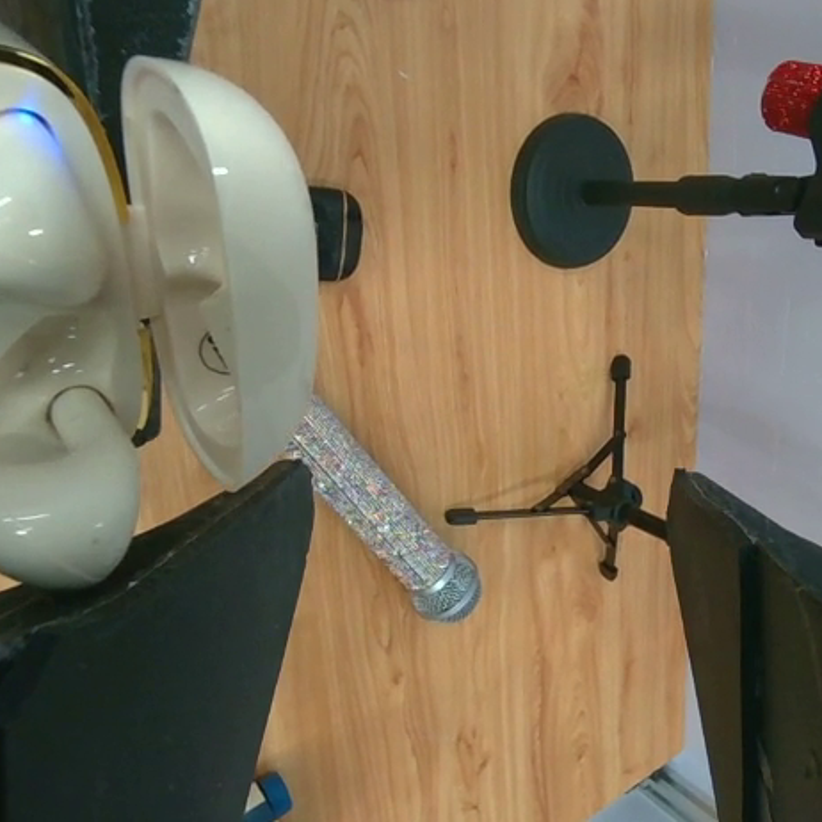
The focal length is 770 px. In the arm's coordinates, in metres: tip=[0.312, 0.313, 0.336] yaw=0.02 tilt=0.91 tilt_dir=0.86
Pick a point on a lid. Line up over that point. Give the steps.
Lid: at (223, 221)
Spot straight below the gripper: (101, 311)
Gap right in the image ≈ -0.059 m (measured in the arm's xy plane; from this camera angle, the point appears right of the landing spot)
Gap up in the image ≈ 0.052 m
Image right, in the arm's axes = (cos(yaw), sin(yaw)) = (cos(0.02), sin(0.02)) = (1.000, 0.020)
Image up, in the arm's axes = (-sin(yaw), cos(yaw)) = (-0.020, 1.000)
Move = gap right × image right + gap up × image up = -0.059 × (1.000, 0.020) + 0.052 × (-0.020, 1.000) = (-0.060, 0.051) m
Goal = tip + move = (0.312, 0.313) + (-0.060, 0.051) = (0.252, 0.364) m
Distance to move = √((-0.060)² + 0.051²) = 0.079 m
Already lined up (within 0.02 m)? 0.079 ≥ 0.02, so no
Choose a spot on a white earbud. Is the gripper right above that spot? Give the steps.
White earbud: at (40, 518)
Spot straight below the gripper: (101, 311)
Gap right in the image ≈ -0.078 m
Gap up in the image ≈ 0.023 m (measured in the arm's xy plane; from this camera angle, the point appears below the landing spot)
Image right, in the arm's axes = (cos(yaw), sin(yaw)) = (cos(0.02), sin(0.02)) = (1.000, 0.020)
Image up, in the arm's axes = (-sin(yaw), cos(yaw)) = (-0.020, 1.000)
Move = gap right × image right + gap up × image up = -0.078 × (1.000, 0.020) + 0.023 × (-0.020, 1.000) = (-0.078, 0.021) m
Goal = tip + move = (0.312, 0.313) + (-0.078, 0.021) = (0.234, 0.334) m
Distance to move = √((-0.078)² + 0.021²) = 0.081 m
Lined up (within 0.02 m)? 0.081 ≥ 0.02, so no
